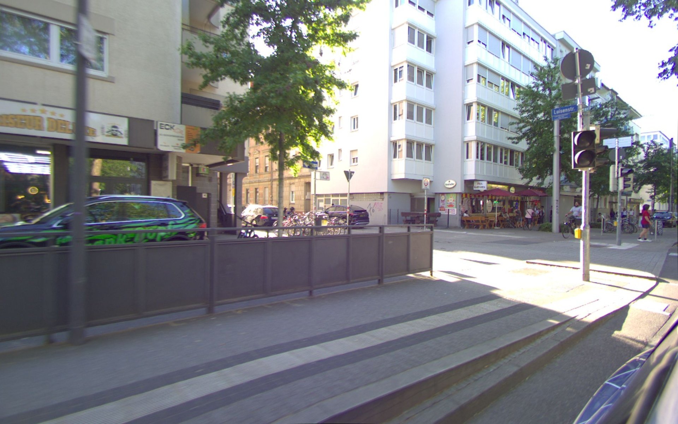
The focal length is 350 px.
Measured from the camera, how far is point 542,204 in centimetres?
3513

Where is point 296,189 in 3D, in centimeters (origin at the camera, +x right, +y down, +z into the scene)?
(-381, -182, 3525)

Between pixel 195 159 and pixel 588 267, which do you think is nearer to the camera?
pixel 588 267

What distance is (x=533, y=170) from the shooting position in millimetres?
25283

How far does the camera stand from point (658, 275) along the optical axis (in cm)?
763

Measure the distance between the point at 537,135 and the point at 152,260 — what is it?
2476 centimetres

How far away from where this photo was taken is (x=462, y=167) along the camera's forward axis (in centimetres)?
2526

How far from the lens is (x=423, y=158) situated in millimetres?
26252

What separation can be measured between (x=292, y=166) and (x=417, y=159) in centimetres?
1559

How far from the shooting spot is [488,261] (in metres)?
9.53

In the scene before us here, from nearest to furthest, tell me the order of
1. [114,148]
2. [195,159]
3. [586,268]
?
[586,268] < [114,148] < [195,159]

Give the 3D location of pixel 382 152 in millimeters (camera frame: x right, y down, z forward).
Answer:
(3587, -3980, 25933)

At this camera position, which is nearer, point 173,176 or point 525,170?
point 173,176

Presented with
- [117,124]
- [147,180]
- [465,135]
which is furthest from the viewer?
[465,135]

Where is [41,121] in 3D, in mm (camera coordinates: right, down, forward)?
(-6997, -1991, 8386)

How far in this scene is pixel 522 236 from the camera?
18.0m

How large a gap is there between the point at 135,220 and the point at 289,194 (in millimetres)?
29139

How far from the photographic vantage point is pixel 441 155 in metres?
26.5

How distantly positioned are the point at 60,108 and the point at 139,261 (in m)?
7.55

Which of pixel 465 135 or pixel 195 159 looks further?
pixel 465 135

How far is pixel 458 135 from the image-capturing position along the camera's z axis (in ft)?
83.3

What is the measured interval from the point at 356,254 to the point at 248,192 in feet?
130

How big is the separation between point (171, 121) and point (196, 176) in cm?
578
